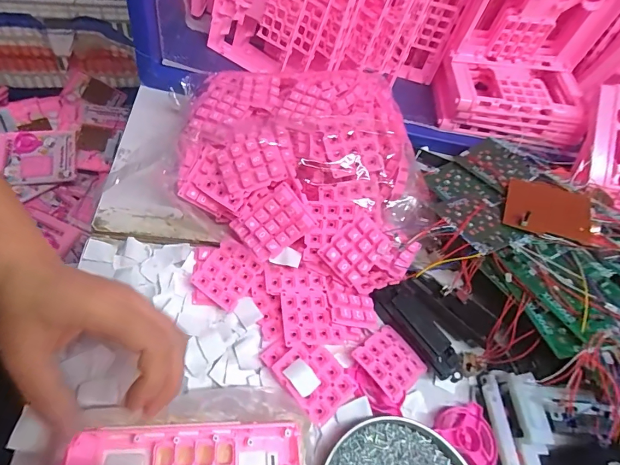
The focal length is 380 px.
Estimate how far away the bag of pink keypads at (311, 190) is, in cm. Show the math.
Edge pixels: (177, 184), (422, 185)
Real size ≈ 25.3 cm
Size in the image = sqrt((422 - 177)^2 + (185 - 184)^2) = 245 px
Depth = focal length * real size / size in the image = 380 * 25.3 / 245 = 39.2 cm
